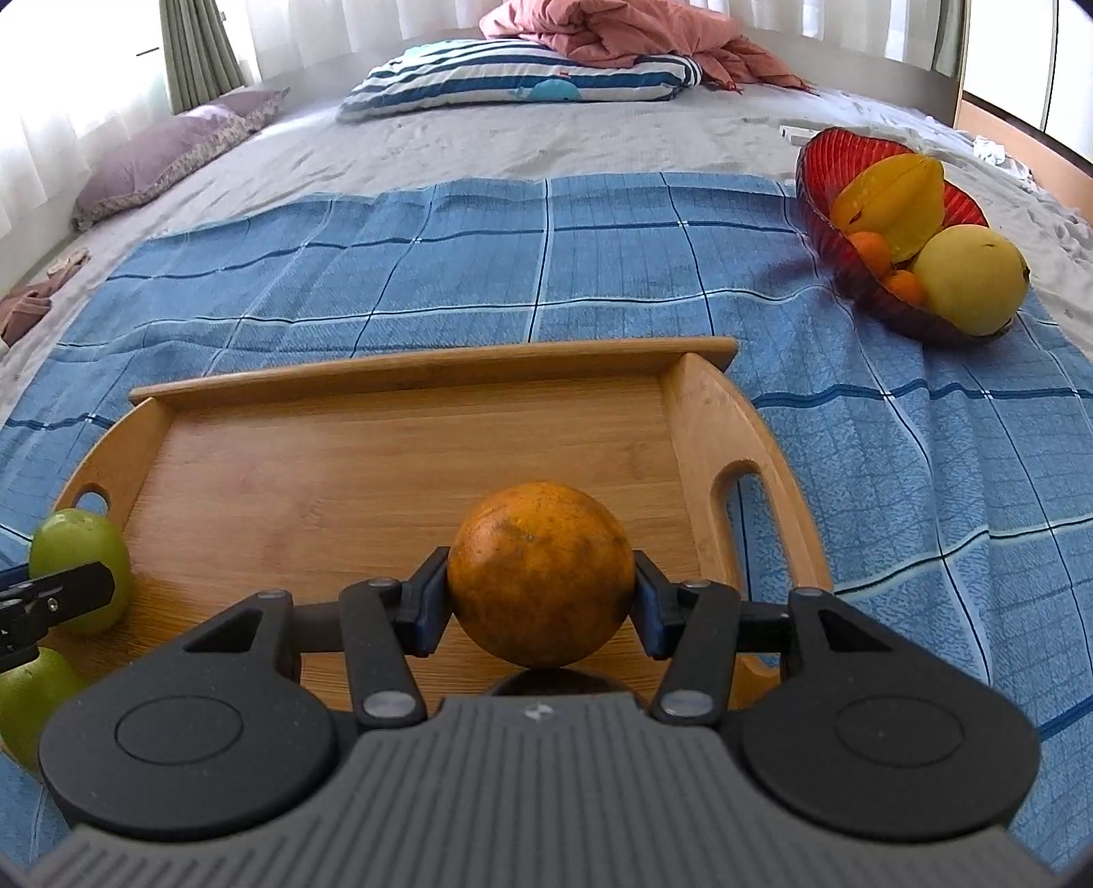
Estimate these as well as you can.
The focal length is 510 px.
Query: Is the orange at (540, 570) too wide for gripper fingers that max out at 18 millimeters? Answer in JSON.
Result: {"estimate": true}
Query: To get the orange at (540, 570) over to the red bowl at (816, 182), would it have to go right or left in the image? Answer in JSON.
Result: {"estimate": "right"}
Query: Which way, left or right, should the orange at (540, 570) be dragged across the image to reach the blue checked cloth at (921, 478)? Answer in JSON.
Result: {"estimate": "right"}
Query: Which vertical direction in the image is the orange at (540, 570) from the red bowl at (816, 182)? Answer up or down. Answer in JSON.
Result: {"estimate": "down"}
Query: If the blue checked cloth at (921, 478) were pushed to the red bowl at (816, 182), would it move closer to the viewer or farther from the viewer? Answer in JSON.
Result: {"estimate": "farther"}
